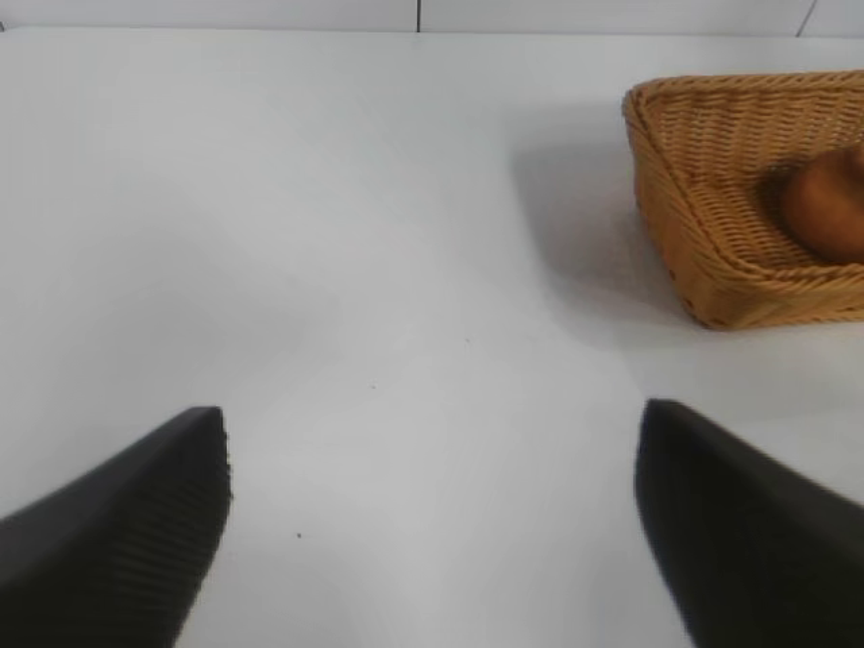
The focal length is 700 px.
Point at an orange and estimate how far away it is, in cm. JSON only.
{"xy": [828, 203], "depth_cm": 47.6}
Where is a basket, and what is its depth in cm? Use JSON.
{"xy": [701, 257], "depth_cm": 40.3}
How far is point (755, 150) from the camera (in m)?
0.535
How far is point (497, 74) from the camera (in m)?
0.638
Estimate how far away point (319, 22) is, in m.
0.661
